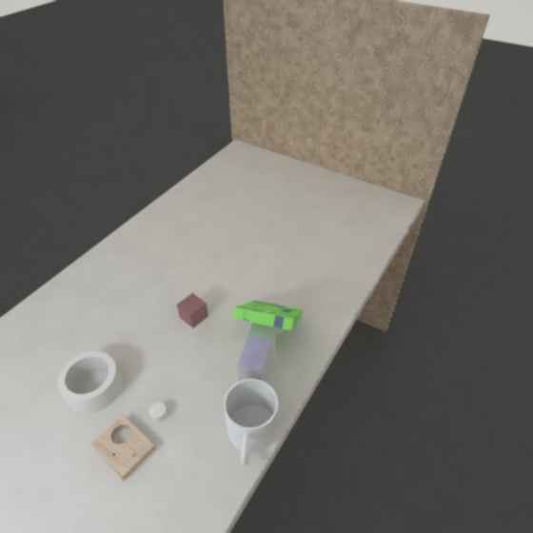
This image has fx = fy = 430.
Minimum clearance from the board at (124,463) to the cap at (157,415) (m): 0.03
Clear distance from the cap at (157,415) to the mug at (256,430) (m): 0.11
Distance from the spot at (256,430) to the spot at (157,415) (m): 0.20
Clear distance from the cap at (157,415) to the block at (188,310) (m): 0.18
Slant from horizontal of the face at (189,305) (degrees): 0
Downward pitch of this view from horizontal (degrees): 45
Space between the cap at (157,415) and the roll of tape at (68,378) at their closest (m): 0.08
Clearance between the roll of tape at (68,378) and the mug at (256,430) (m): 0.21
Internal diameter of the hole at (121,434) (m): 0.03
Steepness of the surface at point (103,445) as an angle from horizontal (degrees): 0
